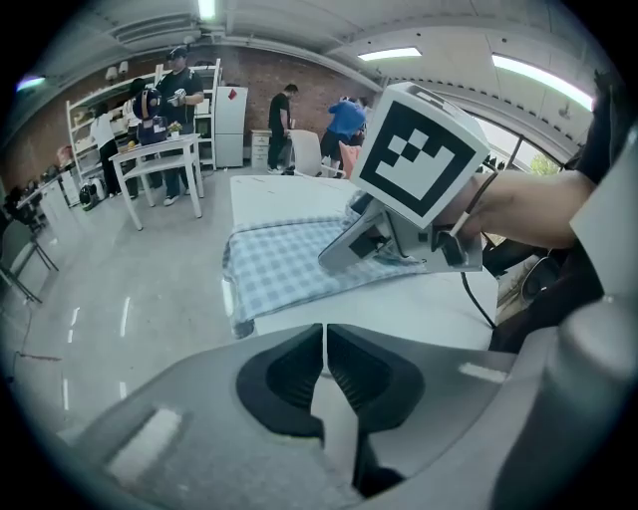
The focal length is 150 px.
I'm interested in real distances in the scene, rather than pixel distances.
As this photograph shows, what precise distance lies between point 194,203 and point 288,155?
100.88 inches

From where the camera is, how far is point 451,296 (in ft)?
0.805

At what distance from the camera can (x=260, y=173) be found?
2552 millimetres

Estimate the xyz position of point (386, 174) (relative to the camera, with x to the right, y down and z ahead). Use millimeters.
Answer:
(39, -46, 83)

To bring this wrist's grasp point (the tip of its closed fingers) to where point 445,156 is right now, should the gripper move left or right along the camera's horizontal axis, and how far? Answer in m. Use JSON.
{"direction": "right", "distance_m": 0.056}

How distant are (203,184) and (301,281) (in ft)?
8.653

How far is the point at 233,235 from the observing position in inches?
8.97

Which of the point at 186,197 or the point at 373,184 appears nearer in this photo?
the point at 373,184

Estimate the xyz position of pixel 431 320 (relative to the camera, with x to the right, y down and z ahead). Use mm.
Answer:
(172, 113, 196)

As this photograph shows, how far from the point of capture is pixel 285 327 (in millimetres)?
150

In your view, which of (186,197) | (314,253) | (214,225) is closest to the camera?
(314,253)

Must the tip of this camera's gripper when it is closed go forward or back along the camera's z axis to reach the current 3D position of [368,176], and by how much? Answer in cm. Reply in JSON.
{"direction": "back", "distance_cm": 1.9}

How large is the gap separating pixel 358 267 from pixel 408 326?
11.6 cm

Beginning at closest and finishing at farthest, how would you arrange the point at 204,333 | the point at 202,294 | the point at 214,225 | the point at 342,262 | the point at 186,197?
1. the point at 342,262
2. the point at 204,333
3. the point at 202,294
4. the point at 214,225
5. the point at 186,197

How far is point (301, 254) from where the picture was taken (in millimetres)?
231

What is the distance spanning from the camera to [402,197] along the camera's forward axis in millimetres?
87

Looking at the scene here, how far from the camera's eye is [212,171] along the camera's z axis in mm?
2245

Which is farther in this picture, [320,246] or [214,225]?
[214,225]

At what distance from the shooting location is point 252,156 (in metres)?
2.622

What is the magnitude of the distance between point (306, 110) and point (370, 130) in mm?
4235

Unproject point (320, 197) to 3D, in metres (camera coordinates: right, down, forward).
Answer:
(-0.006, -0.149, 0.417)

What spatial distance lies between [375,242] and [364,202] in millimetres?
65

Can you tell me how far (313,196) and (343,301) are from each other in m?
0.312

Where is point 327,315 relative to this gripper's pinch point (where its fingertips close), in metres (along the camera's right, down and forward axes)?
(-0.002, 0.026, 0.062)

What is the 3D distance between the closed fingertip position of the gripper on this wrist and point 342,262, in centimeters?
9.4

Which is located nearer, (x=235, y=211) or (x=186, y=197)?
(x=235, y=211)

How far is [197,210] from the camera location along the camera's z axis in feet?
4.129
